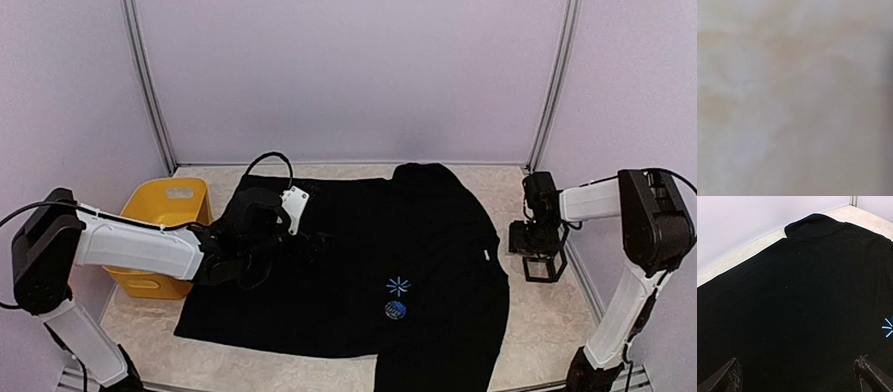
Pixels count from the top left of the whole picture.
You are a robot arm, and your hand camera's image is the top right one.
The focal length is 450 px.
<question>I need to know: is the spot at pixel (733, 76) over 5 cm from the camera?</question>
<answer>yes</answer>
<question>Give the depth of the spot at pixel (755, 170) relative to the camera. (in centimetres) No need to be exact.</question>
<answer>10 cm or so.</answer>
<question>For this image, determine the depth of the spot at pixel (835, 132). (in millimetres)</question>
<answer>Its depth is about 101 mm.</answer>
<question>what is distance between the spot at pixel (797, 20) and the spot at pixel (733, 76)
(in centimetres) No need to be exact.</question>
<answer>Around 2 cm.</answer>
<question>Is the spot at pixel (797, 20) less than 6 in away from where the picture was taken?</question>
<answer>yes</answer>
